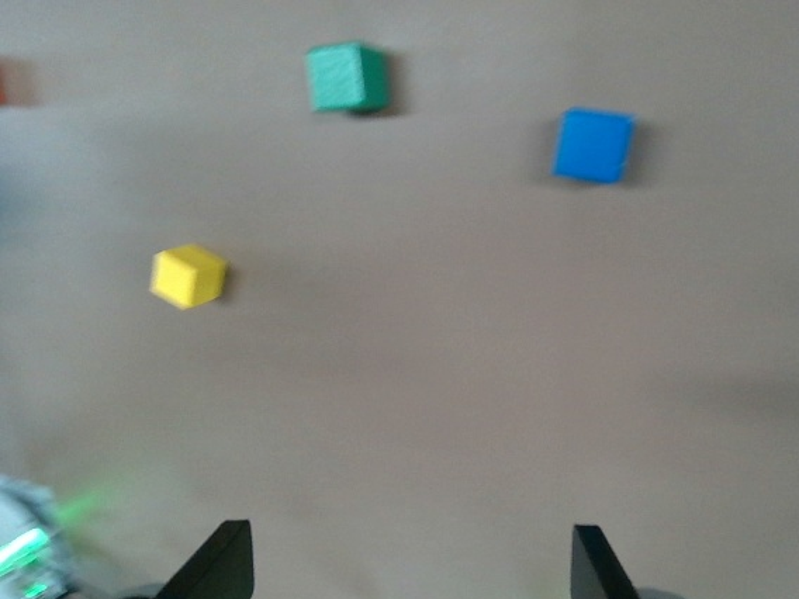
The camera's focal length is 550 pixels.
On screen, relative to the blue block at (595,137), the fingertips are lower.
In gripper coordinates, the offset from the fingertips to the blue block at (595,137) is 119 millimetres right, 182 millimetres up and 264 millimetres forward.
